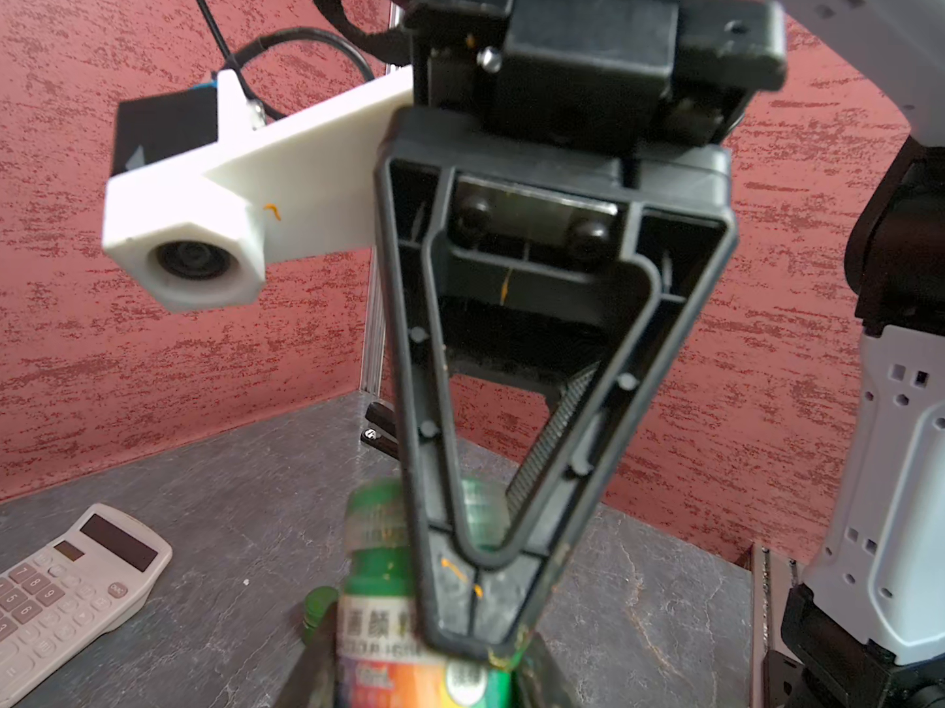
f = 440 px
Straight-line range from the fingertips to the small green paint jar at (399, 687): 29 mm.
